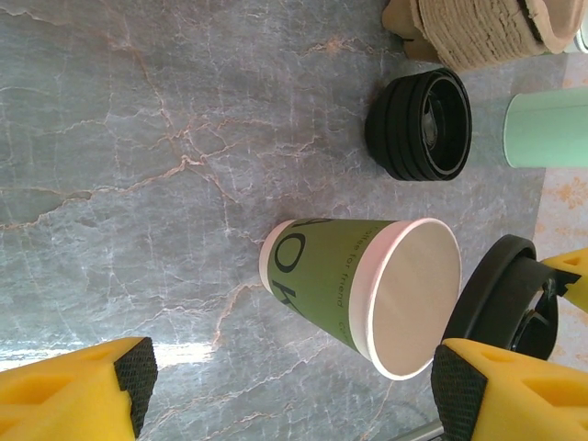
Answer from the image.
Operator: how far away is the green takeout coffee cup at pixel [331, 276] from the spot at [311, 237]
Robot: 3.6 cm.
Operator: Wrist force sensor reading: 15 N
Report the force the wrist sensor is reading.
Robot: 15 N
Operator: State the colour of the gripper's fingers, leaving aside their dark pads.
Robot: The gripper's fingers are yellow.
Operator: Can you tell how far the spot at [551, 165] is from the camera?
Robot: 49.4 cm.
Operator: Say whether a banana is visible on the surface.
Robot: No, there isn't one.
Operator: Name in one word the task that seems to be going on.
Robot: Grasping
